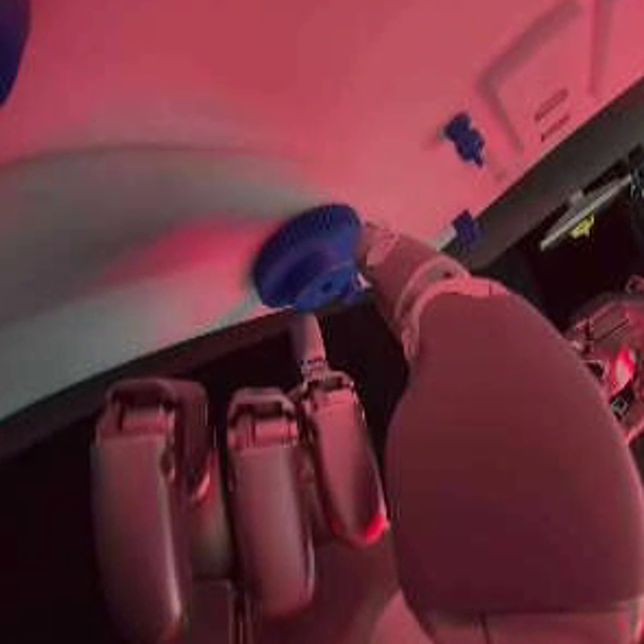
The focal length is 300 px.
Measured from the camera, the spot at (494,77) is 97mm away.
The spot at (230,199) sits 102mm from the camera.
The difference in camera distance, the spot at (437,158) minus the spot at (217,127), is 70mm.
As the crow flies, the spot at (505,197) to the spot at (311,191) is 239mm.
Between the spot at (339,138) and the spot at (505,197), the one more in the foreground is the spot at (339,138).
